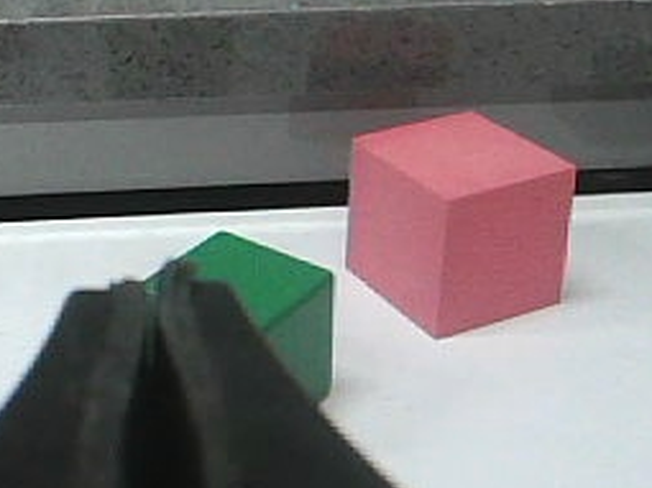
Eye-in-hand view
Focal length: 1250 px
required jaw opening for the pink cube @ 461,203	8.2 cm
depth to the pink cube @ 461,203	45.0 cm
